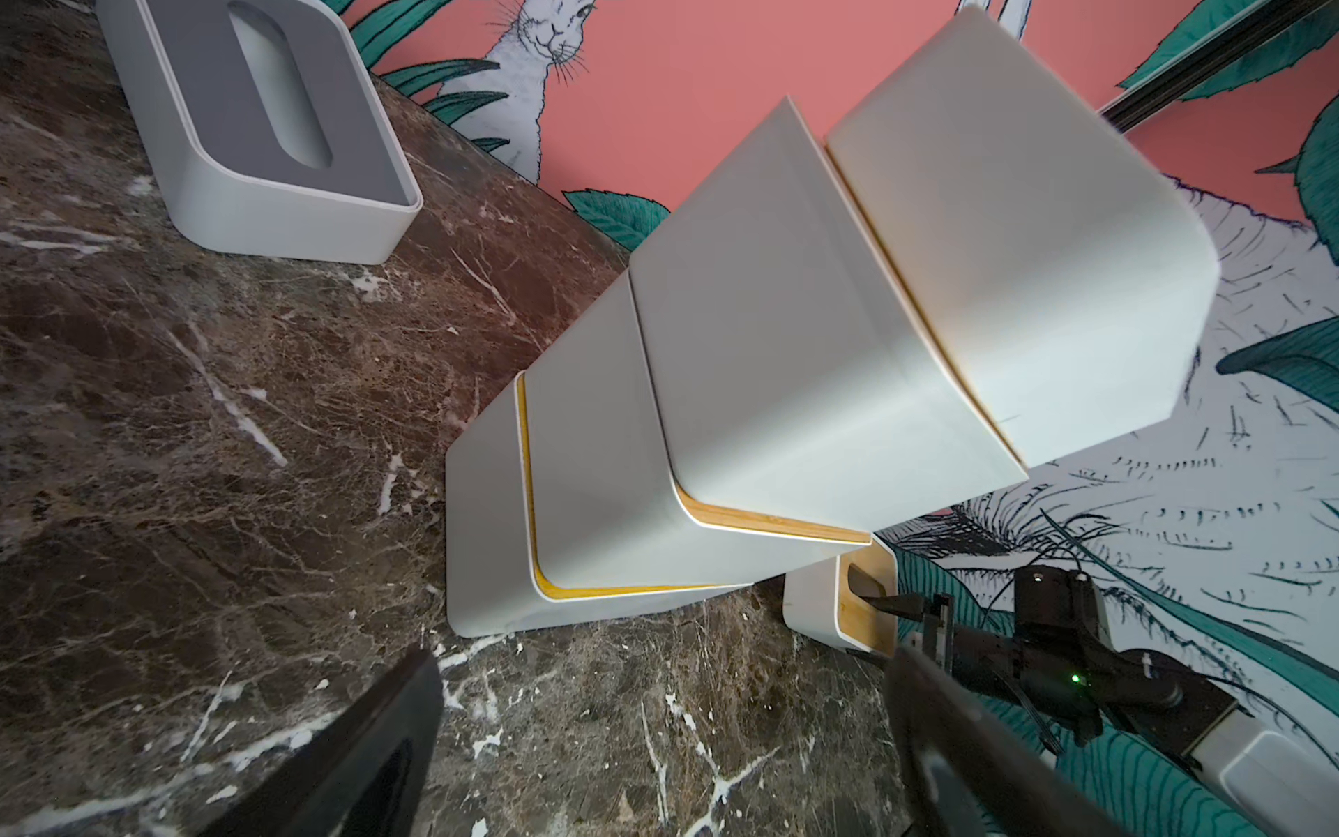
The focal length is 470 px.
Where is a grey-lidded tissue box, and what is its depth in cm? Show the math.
Location: (276, 158)
Endpoints: (151, 163), (370, 83)
Size in pixels = √((370 − 151)² + (163 − 83)²) = 233 px
Physical size ≈ 14.4 cm
Distance from the camera = focal length × physical size / size in pixels = 470 × 14.4 / 233 = 29.0 cm
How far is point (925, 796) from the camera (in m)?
0.082
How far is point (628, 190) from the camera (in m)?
0.653
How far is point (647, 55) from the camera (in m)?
0.522
